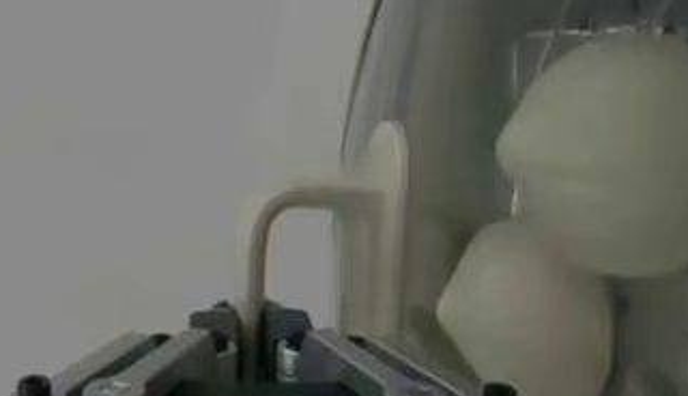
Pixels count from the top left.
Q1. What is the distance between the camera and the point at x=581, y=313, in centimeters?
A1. Its depth is about 24.7 cm.

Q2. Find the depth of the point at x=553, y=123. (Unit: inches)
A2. 8.9 in.

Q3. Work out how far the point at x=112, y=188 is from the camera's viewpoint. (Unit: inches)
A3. Close to 18.4 in.

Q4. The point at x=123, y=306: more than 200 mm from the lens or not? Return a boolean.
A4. True

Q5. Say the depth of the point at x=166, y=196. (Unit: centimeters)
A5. Approximately 47.7 cm.

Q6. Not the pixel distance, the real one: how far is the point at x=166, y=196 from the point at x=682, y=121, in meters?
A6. They're about 0.338 m apart.

